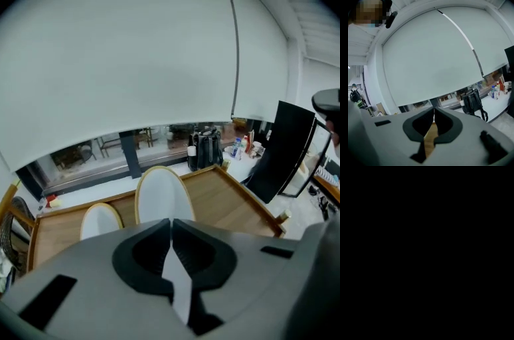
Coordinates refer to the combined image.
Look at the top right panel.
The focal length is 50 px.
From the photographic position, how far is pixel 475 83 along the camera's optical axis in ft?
1.743

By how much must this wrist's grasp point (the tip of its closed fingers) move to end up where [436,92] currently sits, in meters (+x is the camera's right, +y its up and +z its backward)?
(0.080, -0.087, -0.575)

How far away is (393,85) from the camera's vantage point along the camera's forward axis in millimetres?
902

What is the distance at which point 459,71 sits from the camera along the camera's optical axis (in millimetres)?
569

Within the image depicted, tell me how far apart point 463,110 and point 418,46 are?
1190 mm

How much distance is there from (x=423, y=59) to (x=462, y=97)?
0.766m

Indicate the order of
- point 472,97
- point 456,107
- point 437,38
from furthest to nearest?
point 456,107 > point 437,38 > point 472,97

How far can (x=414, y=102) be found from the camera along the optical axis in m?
0.803

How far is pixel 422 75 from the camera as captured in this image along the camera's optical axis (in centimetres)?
70.4

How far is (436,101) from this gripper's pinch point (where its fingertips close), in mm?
742

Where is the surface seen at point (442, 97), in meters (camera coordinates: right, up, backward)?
(0.245, -0.302, -0.983)

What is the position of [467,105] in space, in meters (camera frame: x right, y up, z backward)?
(0.480, -0.299, -0.514)

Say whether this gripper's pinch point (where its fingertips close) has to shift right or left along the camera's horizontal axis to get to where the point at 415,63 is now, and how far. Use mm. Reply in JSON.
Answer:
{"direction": "left", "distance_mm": 242}

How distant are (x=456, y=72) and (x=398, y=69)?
981 mm

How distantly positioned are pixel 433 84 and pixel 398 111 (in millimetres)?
1086

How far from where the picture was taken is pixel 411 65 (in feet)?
2.388

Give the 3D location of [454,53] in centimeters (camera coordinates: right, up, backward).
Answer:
(30.4, 39.2, -55.4)

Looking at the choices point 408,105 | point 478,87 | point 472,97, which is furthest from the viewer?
point 408,105

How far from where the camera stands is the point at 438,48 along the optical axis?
59.6 centimetres

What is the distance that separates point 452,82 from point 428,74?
344 mm

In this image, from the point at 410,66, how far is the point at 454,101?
1049mm

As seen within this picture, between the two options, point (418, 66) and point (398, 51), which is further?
point (398, 51)

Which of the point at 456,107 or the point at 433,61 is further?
the point at 456,107

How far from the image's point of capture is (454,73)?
1.931 ft

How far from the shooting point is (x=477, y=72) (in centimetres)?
50.3

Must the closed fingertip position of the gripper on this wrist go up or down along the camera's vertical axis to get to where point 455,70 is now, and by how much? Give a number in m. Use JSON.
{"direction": "up", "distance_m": 0.216}

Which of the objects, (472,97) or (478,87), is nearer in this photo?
(472,97)
